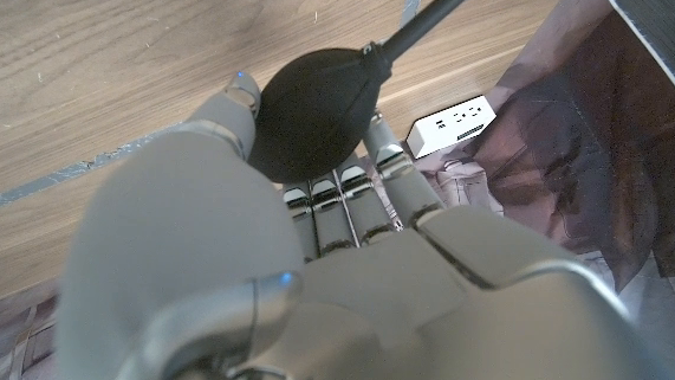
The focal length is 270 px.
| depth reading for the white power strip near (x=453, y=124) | 0.480 meters |
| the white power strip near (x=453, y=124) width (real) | 0.072 meters |
